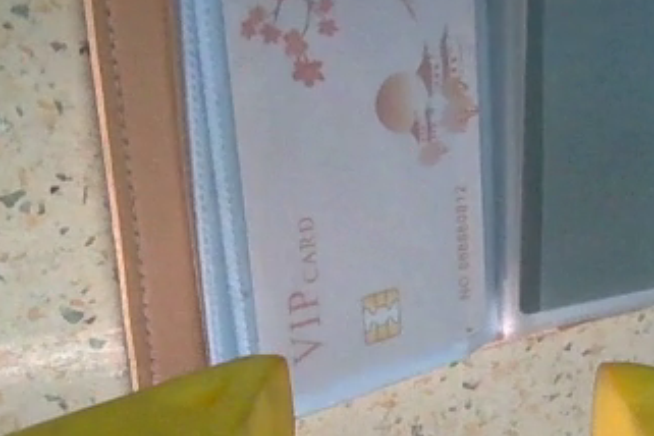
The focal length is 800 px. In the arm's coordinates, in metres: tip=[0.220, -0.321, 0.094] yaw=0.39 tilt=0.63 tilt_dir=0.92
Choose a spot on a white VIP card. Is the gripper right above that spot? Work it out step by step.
White VIP card: at (359, 176)
Where the gripper would land: (245, 238)
Offset right in the picture ≈ 0.023 m
Offset up in the picture ≈ 0.010 m
Picture right, in the arm's axes = (cos(yaw), sin(yaw)) = (cos(0.39), sin(0.39)) = (0.925, 0.380)
Picture up, in the arm's axes = (-sin(yaw), cos(yaw)) = (-0.380, 0.925)
Move = offset right * picture right + offset up * picture up = 0.023 * (0.925, 0.380) + 0.010 * (-0.380, 0.925) = (0.017, 0.018) m
New position = tip + move = (0.220, -0.321) + (0.017, 0.018) = (0.237, -0.303) m
Length of the move = sqrt(0.017^2 + 0.018^2) = 0.025 m
Lined up (within 0.02 m)? 0.025 >= 0.02, so no
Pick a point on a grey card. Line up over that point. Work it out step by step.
Grey card: at (612, 125)
Where the gripper would land: (245, 238)
Offset right in the picture ≈ 0.089 m
Offset up in the picture ≈ 0.015 m
Picture right, in the arm's axes = (cos(yaw), sin(yaw)) = (cos(0.39), sin(0.39)) = (0.925, 0.380)
Picture up, in the arm's axes = (-sin(yaw), cos(yaw)) = (-0.380, 0.925)
Move = offset right * picture right + offset up * picture up = 0.089 * (0.925, 0.380) + 0.015 * (-0.380, 0.925) = (0.077, 0.048) m
New position = tip + move = (0.220, -0.321) + (0.077, 0.048) = (0.297, -0.273) m
Length of the move = sqrt(0.077^2 + 0.048^2) = 0.091 m
Lined up before the move (within 0.02 m)? 0.091 >= 0.02, so no
